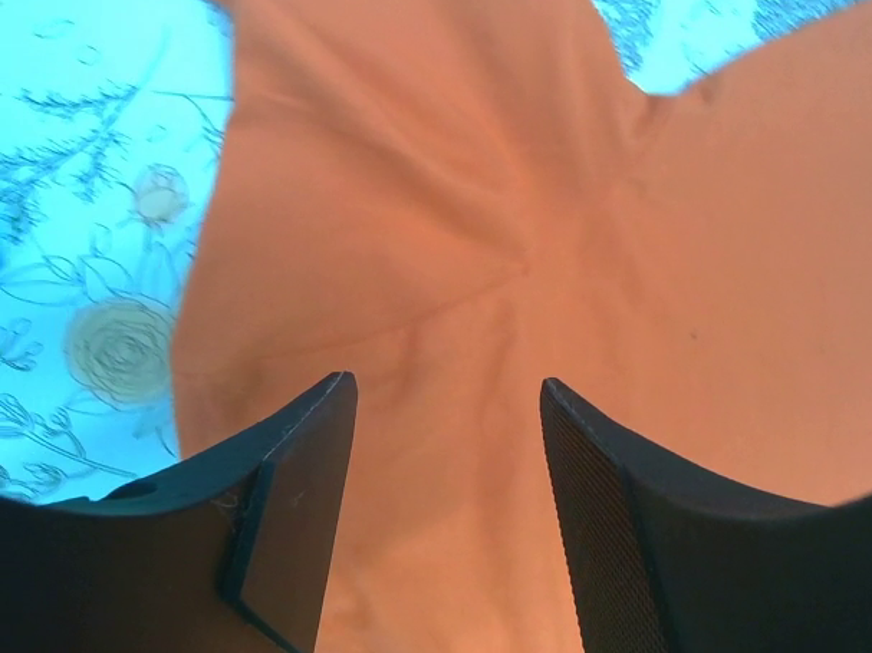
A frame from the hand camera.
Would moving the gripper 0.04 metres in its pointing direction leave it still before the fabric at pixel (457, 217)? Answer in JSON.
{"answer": true}
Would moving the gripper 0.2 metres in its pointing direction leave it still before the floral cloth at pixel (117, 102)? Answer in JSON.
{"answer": false}
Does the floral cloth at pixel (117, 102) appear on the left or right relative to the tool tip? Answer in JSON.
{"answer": "left"}
